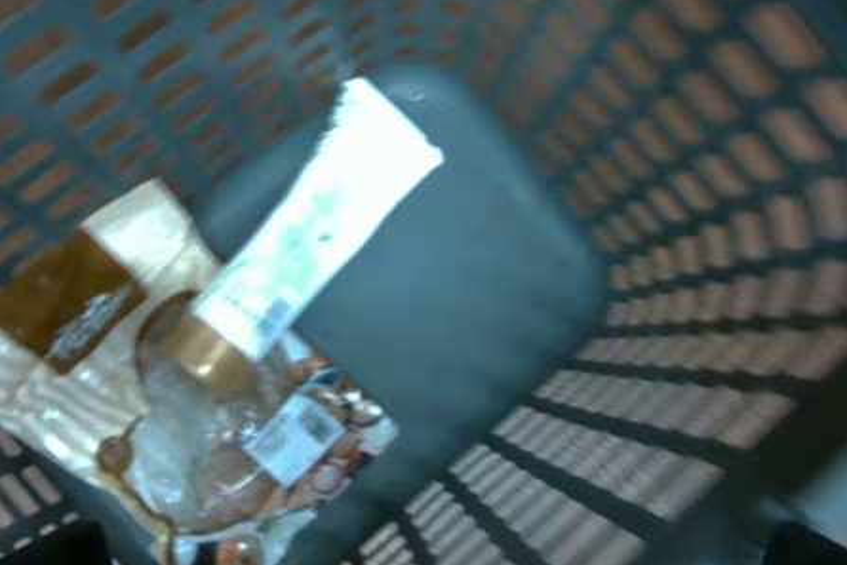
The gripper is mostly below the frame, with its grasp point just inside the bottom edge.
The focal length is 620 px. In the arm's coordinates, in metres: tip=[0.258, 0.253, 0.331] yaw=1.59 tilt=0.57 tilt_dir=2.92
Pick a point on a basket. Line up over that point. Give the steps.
Basket: pixel (642, 316)
Where the gripper would land: (355, 432)
Offset right in the image ~ 0.167 m
Offset up in the image ~ 0.072 m
Image right, in the arm's axes = (cos(yaw), sin(yaw)) = (cos(1.59), sin(1.59)) = (-0.019, 1.000)
Image up, in the arm's axes = (-sin(yaw), cos(yaw)) = (-1.000, -0.019)
Move = offset right * image right + offset up * image up = 0.167 * (-0.019, 1.000) + 0.072 * (-1.000, -0.019) = (-0.075, 0.166) m
Target = tip + move = (0.258, 0.253) + (-0.075, 0.166) = (0.183, 0.419) m
Distance to move = sqrt((-0.075)**2 + 0.166**2) = 0.182 m
Already lined up (within 0.02 m)? 0.182 >= 0.02, so no
